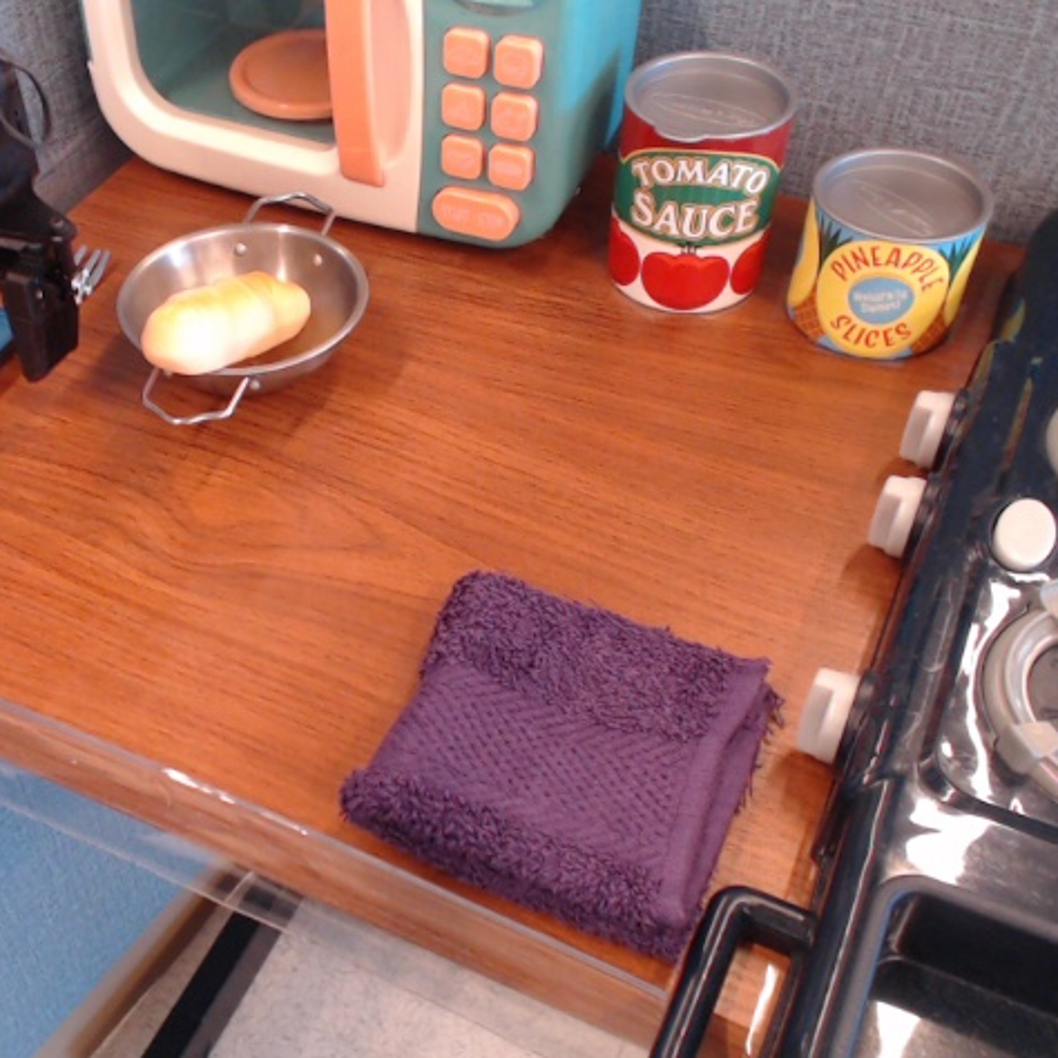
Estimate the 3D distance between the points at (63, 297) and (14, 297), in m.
0.017
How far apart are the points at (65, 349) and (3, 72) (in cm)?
10.5
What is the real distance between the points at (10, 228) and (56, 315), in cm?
4.7
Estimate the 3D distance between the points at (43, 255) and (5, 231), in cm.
1.6
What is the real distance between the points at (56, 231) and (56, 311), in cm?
4.7
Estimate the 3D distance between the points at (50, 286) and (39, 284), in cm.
0.6
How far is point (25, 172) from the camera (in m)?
0.508
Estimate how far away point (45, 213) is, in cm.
48.9
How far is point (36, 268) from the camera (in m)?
0.489
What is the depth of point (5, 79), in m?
0.483
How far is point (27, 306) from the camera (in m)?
0.494
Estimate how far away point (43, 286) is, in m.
0.493
